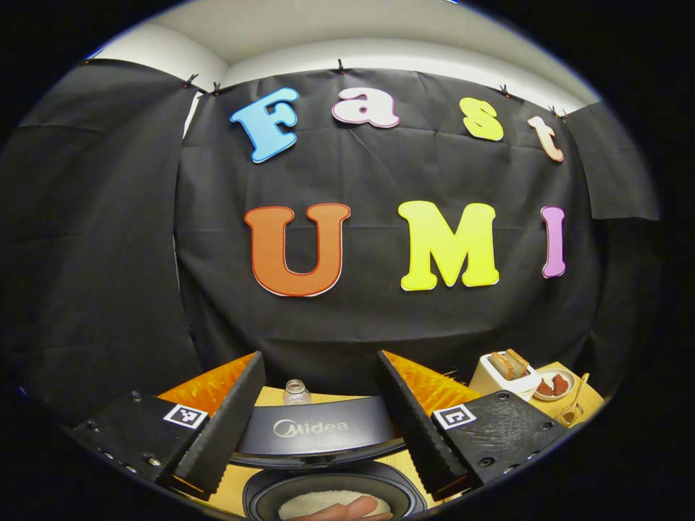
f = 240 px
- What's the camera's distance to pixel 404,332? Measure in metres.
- The camera is 0.650 metres from pixel 404,332.
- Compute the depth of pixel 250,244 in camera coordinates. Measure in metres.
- Maybe 0.652 metres.
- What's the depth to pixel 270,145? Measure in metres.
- Looks like 0.642 metres.
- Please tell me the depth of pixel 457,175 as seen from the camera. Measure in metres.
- It's 0.645 metres away.
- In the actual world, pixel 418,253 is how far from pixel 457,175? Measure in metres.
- 0.328 metres
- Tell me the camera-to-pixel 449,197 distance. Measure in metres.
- Maybe 0.653 metres.
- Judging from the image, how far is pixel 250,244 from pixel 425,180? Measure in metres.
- Approximately 0.581 metres.
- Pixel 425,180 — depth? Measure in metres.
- The depth is 0.652 metres.
